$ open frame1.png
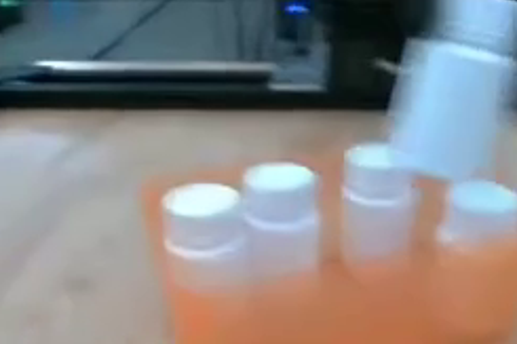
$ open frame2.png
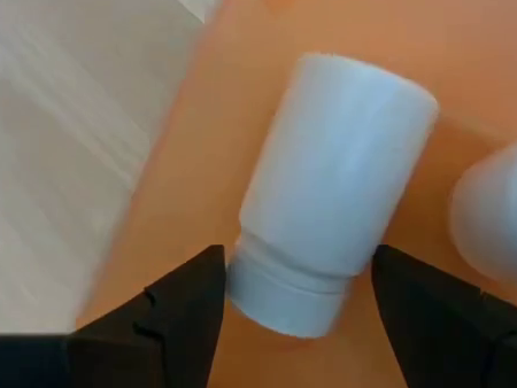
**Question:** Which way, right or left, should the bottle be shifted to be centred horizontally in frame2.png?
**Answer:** left

